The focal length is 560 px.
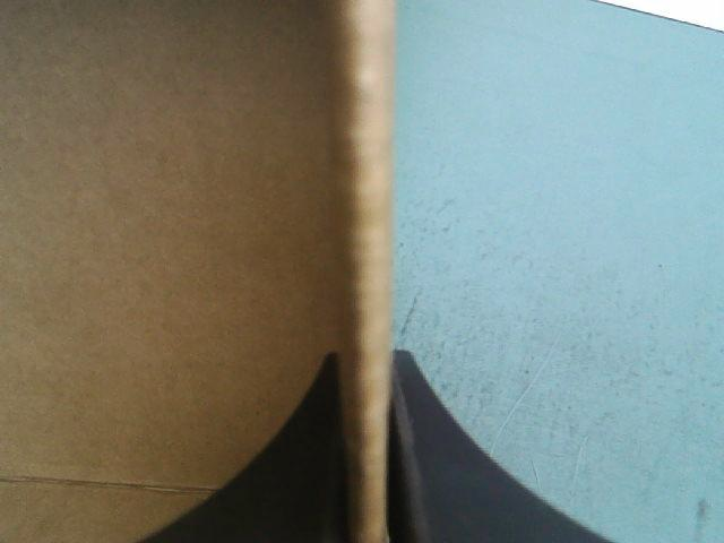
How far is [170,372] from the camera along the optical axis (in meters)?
0.20

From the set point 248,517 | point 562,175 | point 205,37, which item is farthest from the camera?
point 562,175

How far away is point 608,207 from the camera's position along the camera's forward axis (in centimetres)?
39.3

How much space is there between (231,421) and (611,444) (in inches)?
9.52

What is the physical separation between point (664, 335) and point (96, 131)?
34.3 centimetres

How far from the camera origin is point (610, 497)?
0.32 m

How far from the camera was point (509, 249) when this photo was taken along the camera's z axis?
1.246 ft

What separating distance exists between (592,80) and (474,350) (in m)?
0.23

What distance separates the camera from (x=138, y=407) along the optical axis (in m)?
0.20

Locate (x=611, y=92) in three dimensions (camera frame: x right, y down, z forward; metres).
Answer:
(0.191, -0.117, 0.431)

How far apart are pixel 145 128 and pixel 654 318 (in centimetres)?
32.7

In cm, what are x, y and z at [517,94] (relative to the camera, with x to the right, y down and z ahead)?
(11.9, -11.5, 42.9)

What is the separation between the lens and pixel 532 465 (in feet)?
1.08

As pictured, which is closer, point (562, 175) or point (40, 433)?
point (40, 433)

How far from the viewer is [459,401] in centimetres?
34.2

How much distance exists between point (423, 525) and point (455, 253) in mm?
322

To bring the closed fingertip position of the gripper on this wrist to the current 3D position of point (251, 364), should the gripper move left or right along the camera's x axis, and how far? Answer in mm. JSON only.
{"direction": "left", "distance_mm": 40}

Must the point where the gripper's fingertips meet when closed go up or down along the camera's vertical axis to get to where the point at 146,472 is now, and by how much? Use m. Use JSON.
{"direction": "down", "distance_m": 0.050}

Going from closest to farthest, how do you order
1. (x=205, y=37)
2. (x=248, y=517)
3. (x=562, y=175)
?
1. (x=248, y=517)
2. (x=205, y=37)
3. (x=562, y=175)

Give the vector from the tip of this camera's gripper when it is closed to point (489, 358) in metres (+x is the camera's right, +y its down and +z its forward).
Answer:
(0.079, 0.039, 0.229)

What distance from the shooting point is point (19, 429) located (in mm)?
204

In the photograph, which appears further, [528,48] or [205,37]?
[528,48]

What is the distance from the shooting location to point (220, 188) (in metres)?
0.19

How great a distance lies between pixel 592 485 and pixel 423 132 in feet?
0.83

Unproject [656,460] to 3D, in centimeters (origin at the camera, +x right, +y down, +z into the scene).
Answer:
(17.3, 12.7, 33.1)

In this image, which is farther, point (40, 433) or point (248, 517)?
point (40, 433)

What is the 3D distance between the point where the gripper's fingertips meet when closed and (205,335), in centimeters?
9.4
